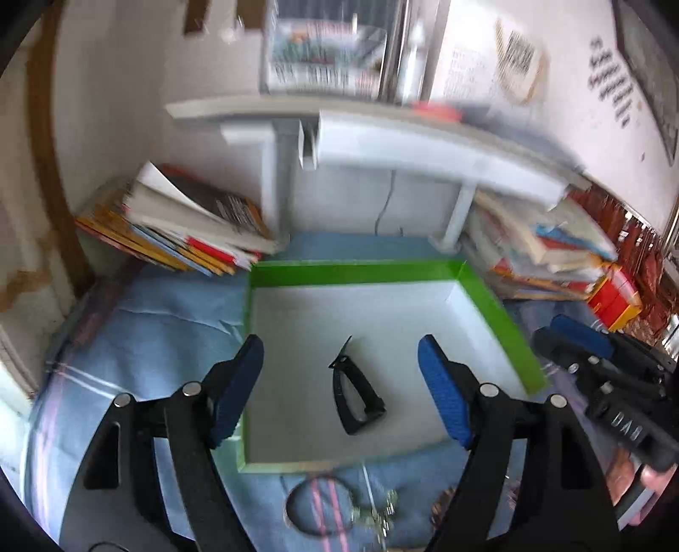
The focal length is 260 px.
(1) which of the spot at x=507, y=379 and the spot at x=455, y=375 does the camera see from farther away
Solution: The spot at x=507, y=379
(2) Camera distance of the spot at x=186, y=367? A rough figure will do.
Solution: About 228 mm
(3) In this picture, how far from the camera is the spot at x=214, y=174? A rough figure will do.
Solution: About 398 mm
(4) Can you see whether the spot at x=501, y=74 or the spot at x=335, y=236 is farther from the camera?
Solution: The spot at x=335, y=236
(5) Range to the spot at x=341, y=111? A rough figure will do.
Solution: About 137 mm
